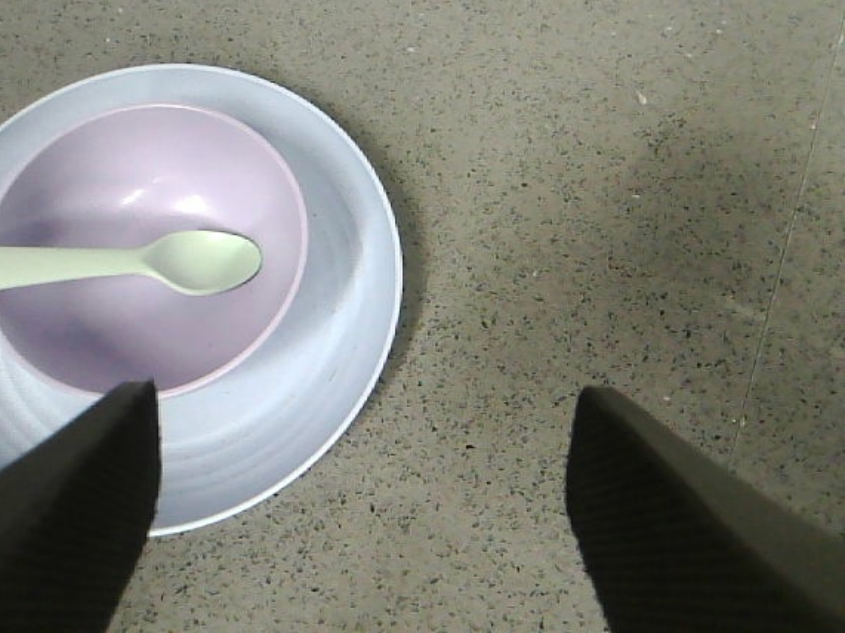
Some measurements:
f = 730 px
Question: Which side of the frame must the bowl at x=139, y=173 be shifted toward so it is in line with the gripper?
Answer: right

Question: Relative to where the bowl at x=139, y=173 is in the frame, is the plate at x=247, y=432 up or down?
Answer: down

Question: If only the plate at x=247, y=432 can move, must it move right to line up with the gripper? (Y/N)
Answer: Y

